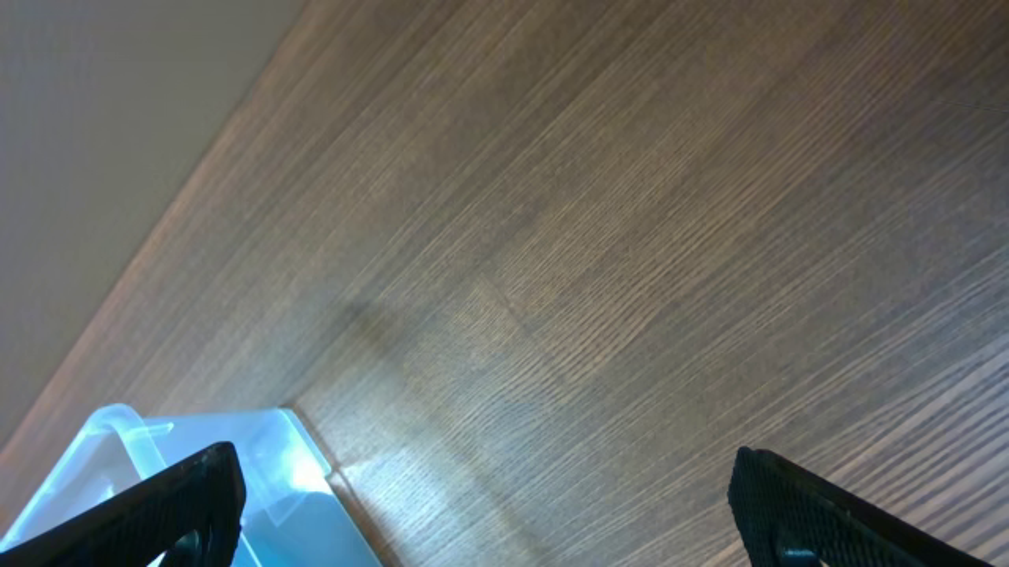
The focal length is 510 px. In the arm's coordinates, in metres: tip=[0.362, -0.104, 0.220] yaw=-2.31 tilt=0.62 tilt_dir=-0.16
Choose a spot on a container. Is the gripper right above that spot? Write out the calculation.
Container: pixel (300, 529)
Where the gripper would land: (644, 368)
Offset right in the image: about -0.218 m
Offset up in the image: about -0.111 m
Image right, in the arm's axes = (cos(yaw), sin(yaw)) = (cos(-2.31), sin(-2.31)) = (-0.674, -0.739)
Image up, in the arm's axes = (-sin(yaw), cos(yaw)) = (0.739, -0.674)
Move = offset right * image right + offset up * image up = -0.218 * (-0.674, -0.739) + (-0.111) * (0.739, -0.674) = (0.065, 0.236) m
Target = tip + move = (0.362, -0.104) + (0.065, 0.236) = (0.427, 0.132) m
Distance to move = sqrt(0.065^2 + 0.236^2) = 0.245 m
Lined up (within 0.02 m)? 0.245 >= 0.02, so no
